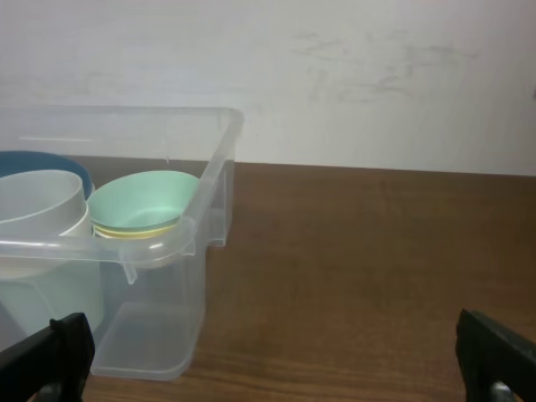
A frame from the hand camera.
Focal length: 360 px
Straight-line range from the fingertips to the container at [124, 141]: 40.5 centimeters.
Straight-line range from the fingertips to the green bowl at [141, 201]: 35.6 centimeters.
